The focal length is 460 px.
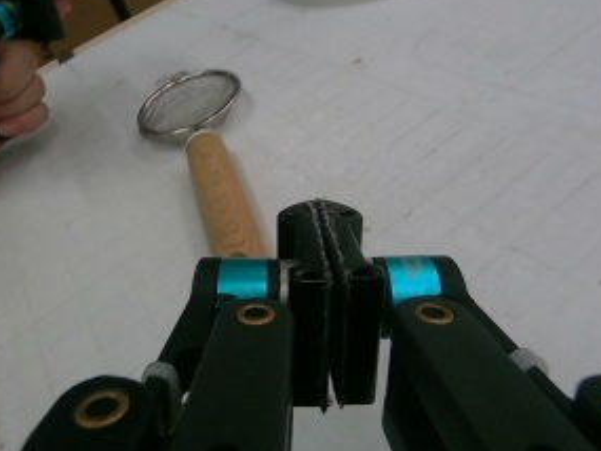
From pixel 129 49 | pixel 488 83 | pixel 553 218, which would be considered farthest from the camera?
pixel 129 49

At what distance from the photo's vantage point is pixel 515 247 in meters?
0.167

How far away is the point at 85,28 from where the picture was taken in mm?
1647

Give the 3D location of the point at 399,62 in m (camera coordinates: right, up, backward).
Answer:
(0.059, 0.098, -0.278)

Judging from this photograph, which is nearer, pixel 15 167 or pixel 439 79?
pixel 439 79

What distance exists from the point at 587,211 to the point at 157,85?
0.300 meters

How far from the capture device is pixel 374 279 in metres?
0.073

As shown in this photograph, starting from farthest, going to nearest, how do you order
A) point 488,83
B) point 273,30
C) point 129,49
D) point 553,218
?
point 129,49 > point 273,30 > point 488,83 > point 553,218

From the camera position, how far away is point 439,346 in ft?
0.203

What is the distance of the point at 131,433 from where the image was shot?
0.049 metres

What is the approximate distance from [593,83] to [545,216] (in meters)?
0.088

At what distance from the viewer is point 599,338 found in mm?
139

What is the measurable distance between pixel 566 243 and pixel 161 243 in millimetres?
168

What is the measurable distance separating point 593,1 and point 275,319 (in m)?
0.296

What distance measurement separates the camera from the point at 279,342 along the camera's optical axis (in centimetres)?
6.2

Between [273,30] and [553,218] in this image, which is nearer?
[553,218]

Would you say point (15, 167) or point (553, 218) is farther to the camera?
point (15, 167)

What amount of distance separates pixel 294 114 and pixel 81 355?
17.0cm

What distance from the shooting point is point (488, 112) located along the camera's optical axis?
0.223 metres

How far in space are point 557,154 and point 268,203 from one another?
0.405ft

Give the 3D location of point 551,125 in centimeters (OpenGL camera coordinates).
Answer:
(10.8, 4.4, -20.6)

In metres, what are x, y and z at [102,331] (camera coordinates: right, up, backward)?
(-0.084, -0.045, -0.189)

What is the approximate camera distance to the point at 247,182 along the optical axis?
235 millimetres
